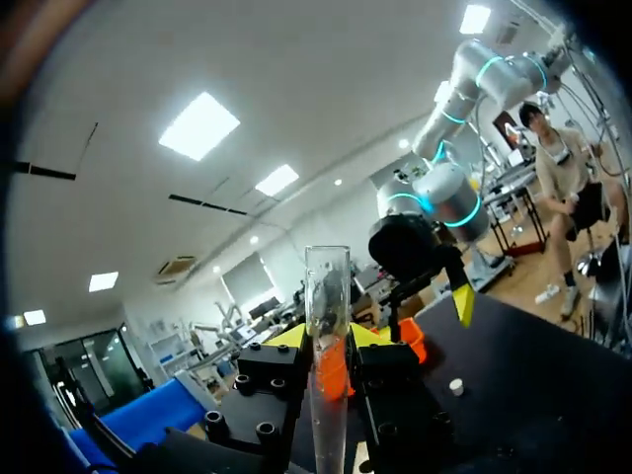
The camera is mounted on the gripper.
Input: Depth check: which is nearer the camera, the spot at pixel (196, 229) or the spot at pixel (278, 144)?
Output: The spot at pixel (278, 144)
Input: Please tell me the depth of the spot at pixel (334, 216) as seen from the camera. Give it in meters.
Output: Approx. 5.29 m
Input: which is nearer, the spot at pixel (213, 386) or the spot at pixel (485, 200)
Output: The spot at pixel (485, 200)
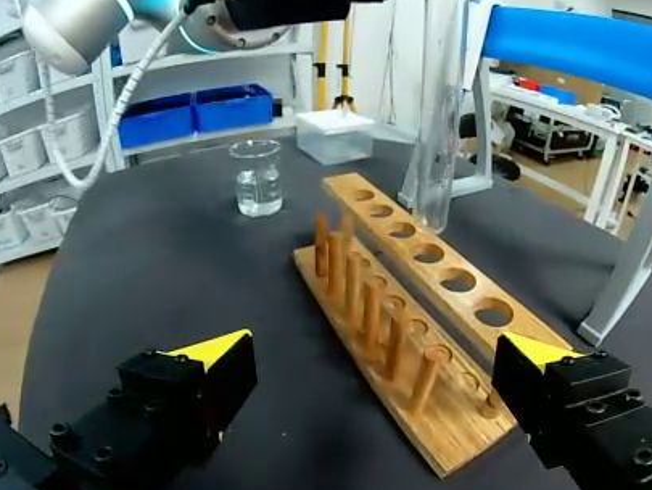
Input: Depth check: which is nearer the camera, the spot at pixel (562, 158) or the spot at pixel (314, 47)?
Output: The spot at pixel (314, 47)
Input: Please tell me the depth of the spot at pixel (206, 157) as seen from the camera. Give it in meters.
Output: Approx. 0.63 m
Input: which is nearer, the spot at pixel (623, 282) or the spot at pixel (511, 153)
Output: The spot at pixel (623, 282)
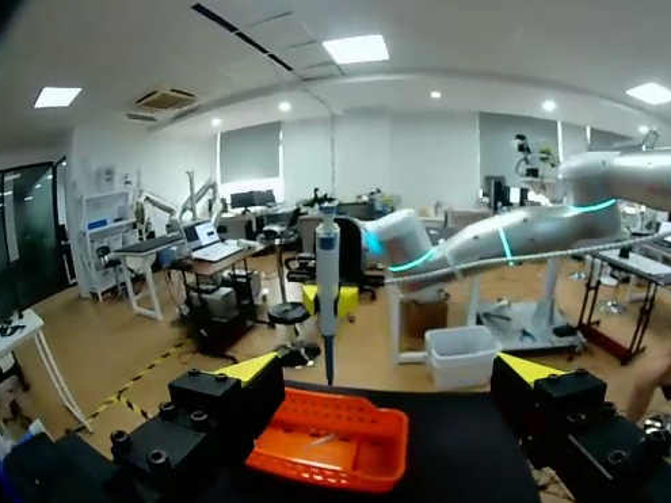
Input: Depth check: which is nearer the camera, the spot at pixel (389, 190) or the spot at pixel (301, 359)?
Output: The spot at pixel (301, 359)
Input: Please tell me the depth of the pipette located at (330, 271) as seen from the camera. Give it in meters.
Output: Approx. 0.30 m
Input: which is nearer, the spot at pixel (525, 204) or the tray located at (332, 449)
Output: The tray located at (332, 449)
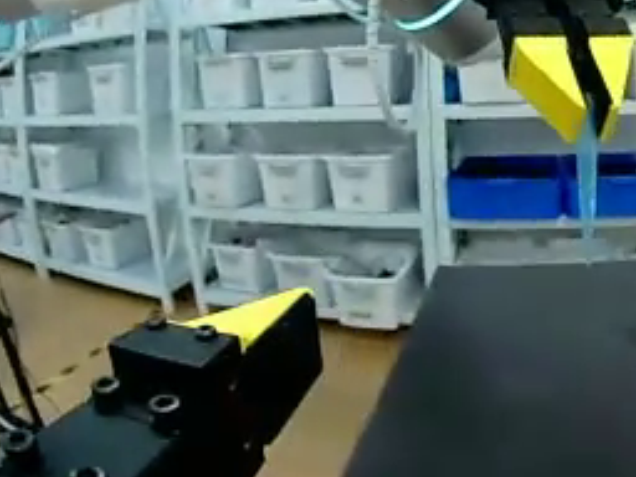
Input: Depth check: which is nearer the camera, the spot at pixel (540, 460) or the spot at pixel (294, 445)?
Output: The spot at pixel (540, 460)
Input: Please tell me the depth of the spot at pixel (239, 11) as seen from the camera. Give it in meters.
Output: Approx. 2.08 m
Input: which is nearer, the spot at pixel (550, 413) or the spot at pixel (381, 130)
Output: The spot at pixel (550, 413)
